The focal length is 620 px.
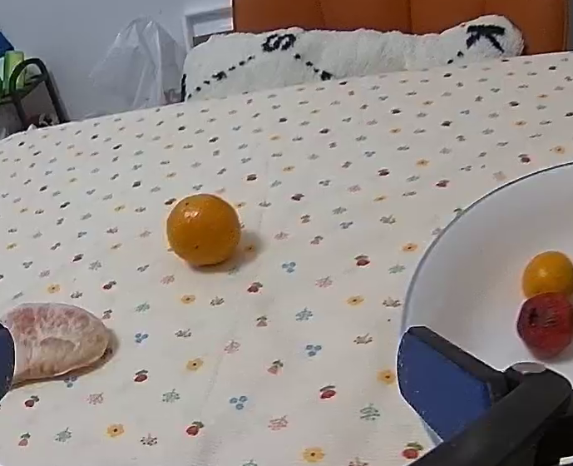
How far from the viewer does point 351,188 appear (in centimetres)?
37.5

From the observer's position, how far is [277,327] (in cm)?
28.7

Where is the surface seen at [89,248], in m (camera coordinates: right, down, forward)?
(-0.123, 0.011, 0.377)

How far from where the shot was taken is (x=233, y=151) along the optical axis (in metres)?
0.449

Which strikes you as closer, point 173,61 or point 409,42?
point 409,42

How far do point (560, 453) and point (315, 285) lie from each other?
22.6cm

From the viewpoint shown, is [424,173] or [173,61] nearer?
[424,173]

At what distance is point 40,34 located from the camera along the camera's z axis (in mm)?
1808

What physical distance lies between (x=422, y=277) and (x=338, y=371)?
0.055 metres

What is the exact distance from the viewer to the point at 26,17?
177.7 centimetres

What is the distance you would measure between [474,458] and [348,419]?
0.171 meters

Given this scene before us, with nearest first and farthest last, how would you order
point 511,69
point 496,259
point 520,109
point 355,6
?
point 496,259 → point 520,109 → point 511,69 → point 355,6

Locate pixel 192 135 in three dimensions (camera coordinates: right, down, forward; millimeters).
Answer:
(-75, -78, 489)

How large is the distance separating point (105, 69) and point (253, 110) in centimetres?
120.1

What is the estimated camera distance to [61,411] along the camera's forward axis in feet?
0.871

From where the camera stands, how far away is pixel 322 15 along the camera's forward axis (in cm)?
83.5

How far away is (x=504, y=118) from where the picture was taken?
1.337 ft

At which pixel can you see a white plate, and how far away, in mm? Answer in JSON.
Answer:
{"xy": [476, 249], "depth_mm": 258}
